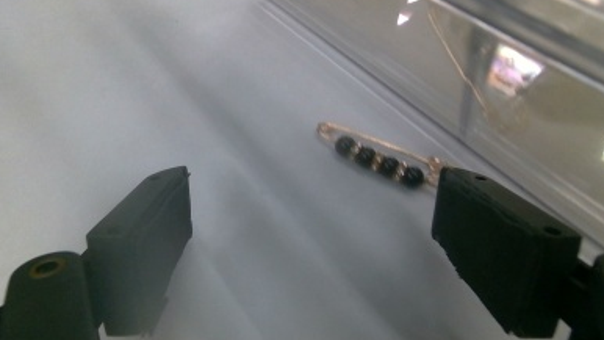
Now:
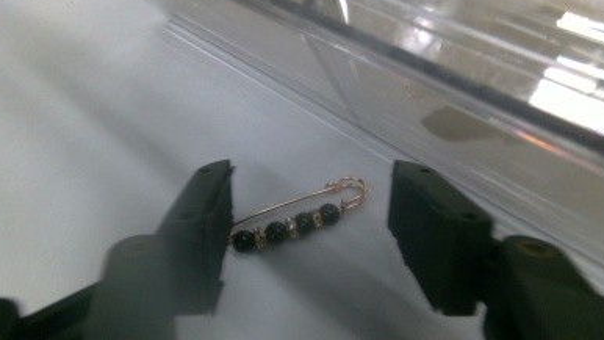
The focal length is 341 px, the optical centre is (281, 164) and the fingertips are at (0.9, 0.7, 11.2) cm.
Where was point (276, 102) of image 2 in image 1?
[369, 99]
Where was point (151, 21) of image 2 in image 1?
out of view
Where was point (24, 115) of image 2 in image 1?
[117, 73]
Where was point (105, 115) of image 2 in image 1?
[192, 85]
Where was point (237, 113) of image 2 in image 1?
[325, 104]
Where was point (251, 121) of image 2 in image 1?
[339, 114]
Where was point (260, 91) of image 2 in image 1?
[353, 85]
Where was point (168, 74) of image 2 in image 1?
[258, 53]
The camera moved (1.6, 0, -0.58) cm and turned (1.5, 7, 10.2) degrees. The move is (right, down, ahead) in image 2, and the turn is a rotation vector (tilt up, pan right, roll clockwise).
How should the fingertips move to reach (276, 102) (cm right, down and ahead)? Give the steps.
Same point in image 1: (369, 99)
Lens distortion: small
Without the rotation = (369, 99) rotated by (-1.5, -7, -10.2) degrees = (314, 99)
Disparity in x = 314 - 276 = 38 px
Pixels from centre = 314 - 281 = 33 px
Depth = (focal length * move right - pixels from centre * move ahead) / disparity = (341 * 1.6 - 33 * (-0.58)) / 38 = (545.6 - (-19.14)) / 38 = 564.74 / 38 = 14.9 cm
Right of the camera = (x - centre x) * depth / focal length = (276 - 281) * 14.9 / 341 = -0.2 cm
Down from the camera = (y - centre y) * depth / focal length = (102 - 164) * 14.9 / 341 = -2.7 cm
Offset = (right, down, depth) - fingertips = (-0.2, -2.7, 14.9) - (0.9, 0.7, 11.2) = (-1.1, -3.4, 3.7) cm
Between the fingers? no
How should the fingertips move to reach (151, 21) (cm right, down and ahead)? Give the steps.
Same point in image 1: out of view, so can't triangulate
Depth by eye ≈ 18.7 cm
Right of the camera = (x - centre x) * depth / focal length = (151 - 281) * 18.7 / 341 = -7.1 cm
Down from the camera = (y - centre y) * depth / focal length = (21 - 164) * 18.7 / 341 = -7.8 cm
Offset = (right, down, depth) - fingertips = (-7.1, -7.8, 18.7) - (0.9, 0.7, 11.2) = (-8.0, -8.5, 7.5) cm
Between the fingers? no
